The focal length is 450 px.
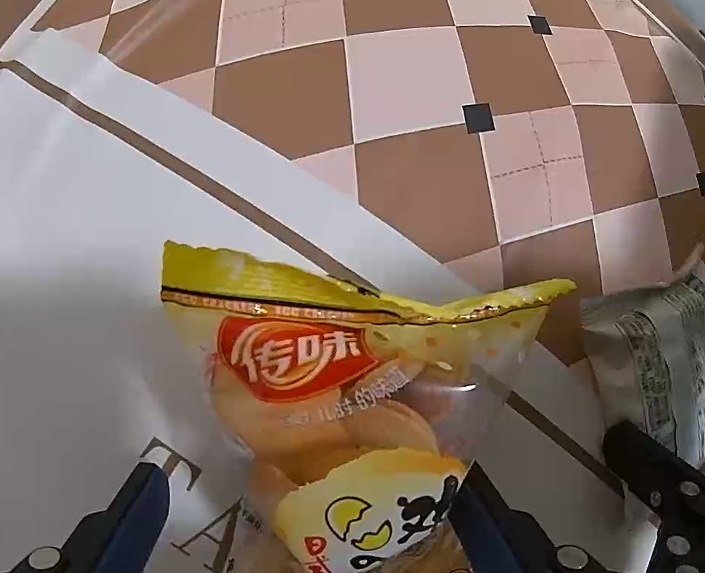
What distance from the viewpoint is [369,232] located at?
0.134 metres

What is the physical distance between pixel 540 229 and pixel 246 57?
0.388ft

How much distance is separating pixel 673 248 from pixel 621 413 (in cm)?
8.7

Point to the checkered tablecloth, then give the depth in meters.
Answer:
(412, 36), 0.154 meters

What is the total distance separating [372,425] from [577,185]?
0.132 metres

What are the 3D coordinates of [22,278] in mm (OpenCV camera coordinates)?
(-102, -6, 111)

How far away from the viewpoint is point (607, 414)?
13.3 cm

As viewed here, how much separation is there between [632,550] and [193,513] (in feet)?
0.567

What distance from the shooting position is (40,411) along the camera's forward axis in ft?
0.344

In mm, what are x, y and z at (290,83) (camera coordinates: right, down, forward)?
(-19, -70, 140)

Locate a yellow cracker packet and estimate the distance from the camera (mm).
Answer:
[347,435], 78 mm

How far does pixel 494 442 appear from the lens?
12.8cm

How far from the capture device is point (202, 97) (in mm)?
133

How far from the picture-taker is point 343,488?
0.250 ft

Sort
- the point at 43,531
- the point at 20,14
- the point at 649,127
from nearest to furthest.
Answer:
the point at 43,531
the point at 20,14
the point at 649,127

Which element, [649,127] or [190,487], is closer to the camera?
[190,487]

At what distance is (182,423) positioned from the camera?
0.373ft

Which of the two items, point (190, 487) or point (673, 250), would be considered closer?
point (190, 487)

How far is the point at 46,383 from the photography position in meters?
0.107
